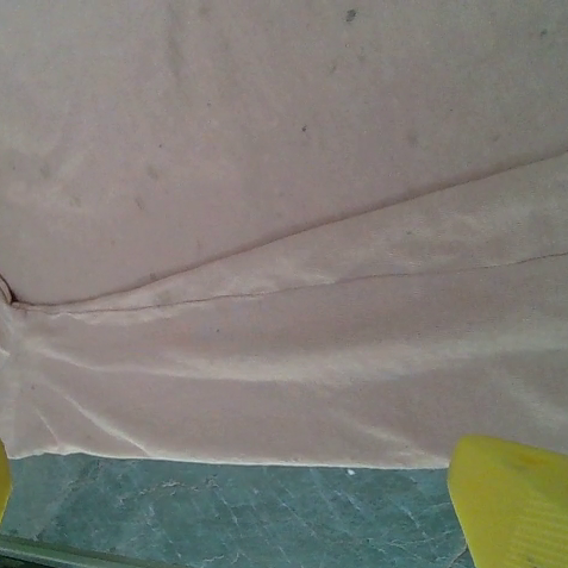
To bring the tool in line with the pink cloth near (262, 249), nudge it right.
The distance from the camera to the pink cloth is 8.4 inches.
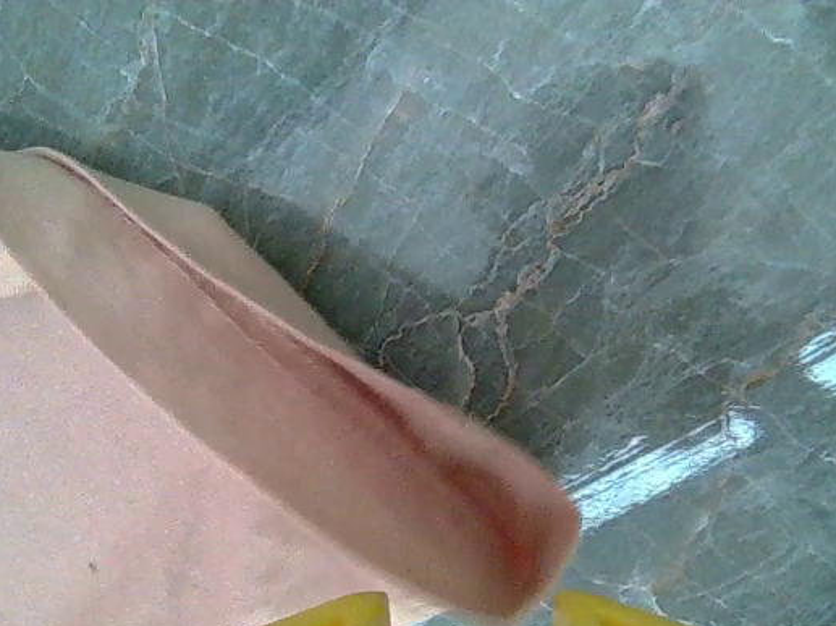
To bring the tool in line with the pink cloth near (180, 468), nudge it left.
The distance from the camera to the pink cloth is 5.7 inches.
